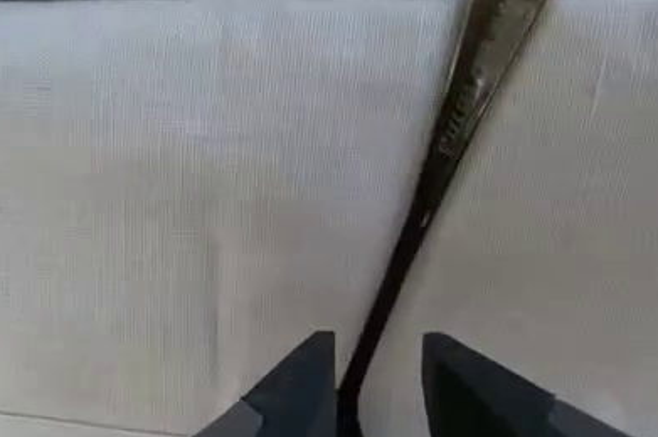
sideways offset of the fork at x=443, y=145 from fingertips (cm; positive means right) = 1
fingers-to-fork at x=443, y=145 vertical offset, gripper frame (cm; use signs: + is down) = -4
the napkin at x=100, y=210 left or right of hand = left
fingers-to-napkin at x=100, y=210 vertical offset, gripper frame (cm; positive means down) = -3
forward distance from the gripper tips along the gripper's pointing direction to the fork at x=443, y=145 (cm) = 1
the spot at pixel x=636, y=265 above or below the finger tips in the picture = above
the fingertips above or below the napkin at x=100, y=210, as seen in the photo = below
